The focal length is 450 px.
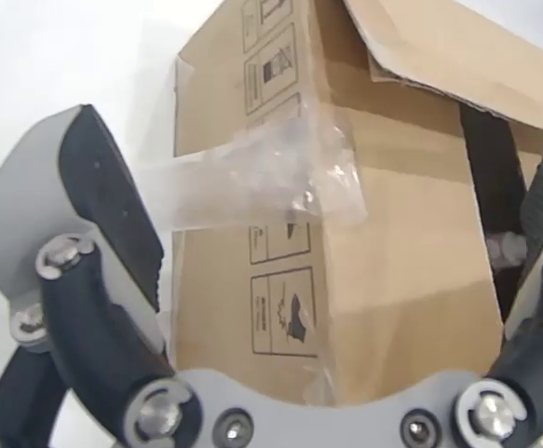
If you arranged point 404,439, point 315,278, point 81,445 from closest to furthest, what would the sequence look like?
1. point 404,439
2. point 315,278
3. point 81,445

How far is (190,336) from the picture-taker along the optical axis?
280mm

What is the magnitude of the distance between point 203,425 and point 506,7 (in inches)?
110.93

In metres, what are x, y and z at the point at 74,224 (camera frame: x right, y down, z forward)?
(-0.040, 0.000, 0.096)

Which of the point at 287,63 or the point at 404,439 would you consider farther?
the point at 287,63

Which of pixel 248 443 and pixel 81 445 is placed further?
pixel 81 445

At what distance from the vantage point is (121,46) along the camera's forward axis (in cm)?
31.8

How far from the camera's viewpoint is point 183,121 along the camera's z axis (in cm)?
31.4

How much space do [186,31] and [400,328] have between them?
281mm

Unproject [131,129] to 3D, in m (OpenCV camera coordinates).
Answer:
(-0.097, -0.065, 0.314)

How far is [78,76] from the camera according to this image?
0.300 m

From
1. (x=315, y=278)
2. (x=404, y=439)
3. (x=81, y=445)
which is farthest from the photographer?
(x=81, y=445)

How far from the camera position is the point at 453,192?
0.228 m

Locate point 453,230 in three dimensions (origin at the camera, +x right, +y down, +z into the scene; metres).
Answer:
(0.092, 0.004, 0.223)

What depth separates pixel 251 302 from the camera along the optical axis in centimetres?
22.3

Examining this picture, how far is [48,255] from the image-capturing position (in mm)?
92

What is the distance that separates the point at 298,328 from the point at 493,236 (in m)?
0.202

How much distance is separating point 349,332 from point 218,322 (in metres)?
0.091

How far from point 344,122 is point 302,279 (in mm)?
71

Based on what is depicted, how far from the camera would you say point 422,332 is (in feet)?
0.657

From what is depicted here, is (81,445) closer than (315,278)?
No

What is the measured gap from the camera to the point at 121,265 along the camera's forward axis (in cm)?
9.6

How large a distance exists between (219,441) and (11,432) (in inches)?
1.57
